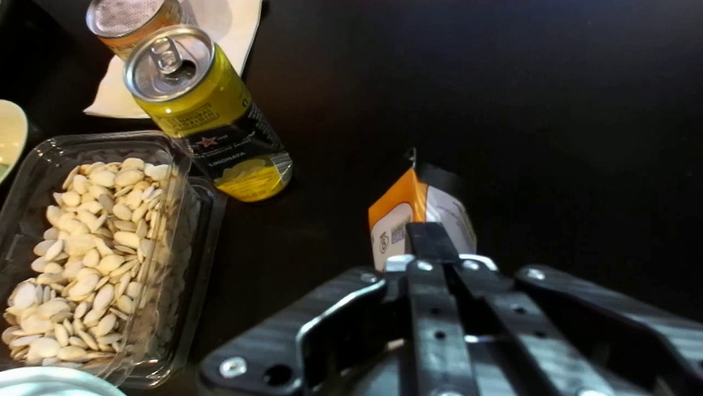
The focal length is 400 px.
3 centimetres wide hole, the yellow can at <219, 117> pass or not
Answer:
no
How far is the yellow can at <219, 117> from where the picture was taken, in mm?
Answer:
249 millimetres or so.
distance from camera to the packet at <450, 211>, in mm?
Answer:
Approximately 183 millimetres.
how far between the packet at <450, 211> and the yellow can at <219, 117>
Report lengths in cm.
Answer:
I get 15.4 centimetres.
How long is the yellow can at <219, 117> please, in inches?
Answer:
I'd say 5.8 inches.
